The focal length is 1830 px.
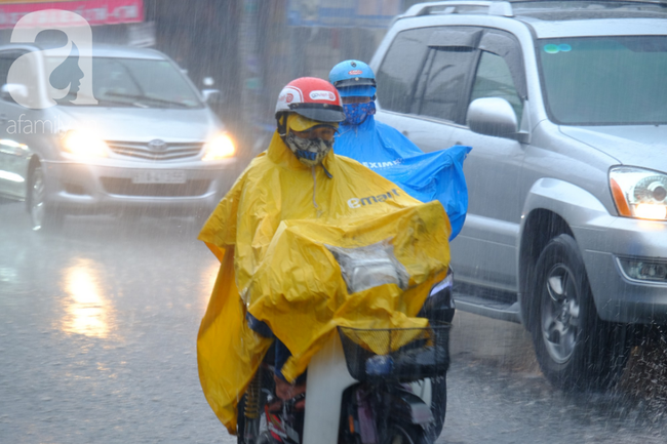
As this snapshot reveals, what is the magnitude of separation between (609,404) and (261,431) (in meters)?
3.40

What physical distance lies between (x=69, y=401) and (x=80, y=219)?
488 inches

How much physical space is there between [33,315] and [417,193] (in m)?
5.84

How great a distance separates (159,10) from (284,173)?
31044 millimetres

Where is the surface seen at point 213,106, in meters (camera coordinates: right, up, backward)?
(-2.08, 2.01, -31.75)

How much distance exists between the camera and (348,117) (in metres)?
9.46

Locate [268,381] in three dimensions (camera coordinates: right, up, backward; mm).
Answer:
(-248, -608, -6941)

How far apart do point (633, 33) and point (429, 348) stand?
6.49 metres

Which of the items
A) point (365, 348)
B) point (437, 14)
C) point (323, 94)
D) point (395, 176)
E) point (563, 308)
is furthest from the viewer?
point (437, 14)

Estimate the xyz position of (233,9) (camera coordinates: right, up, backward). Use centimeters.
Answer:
(-196, 416, -3581)

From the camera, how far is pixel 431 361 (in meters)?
5.79

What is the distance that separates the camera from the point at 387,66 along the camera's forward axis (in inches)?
583

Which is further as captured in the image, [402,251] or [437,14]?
[437,14]

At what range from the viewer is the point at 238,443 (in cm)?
737

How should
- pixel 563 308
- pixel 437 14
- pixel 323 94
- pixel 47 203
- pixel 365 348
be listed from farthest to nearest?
pixel 47 203 > pixel 437 14 > pixel 563 308 > pixel 323 94 > pixel 365 348

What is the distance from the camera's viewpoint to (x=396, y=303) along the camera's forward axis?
5961mm

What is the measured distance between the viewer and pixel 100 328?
12758mm

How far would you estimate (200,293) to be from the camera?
49.1 feet

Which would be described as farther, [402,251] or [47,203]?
[47,203]

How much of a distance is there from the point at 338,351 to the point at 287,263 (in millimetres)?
344

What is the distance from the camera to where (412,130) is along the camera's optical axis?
1341 centimetres

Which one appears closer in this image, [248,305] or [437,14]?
[248,305]

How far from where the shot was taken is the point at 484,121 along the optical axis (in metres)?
11.0
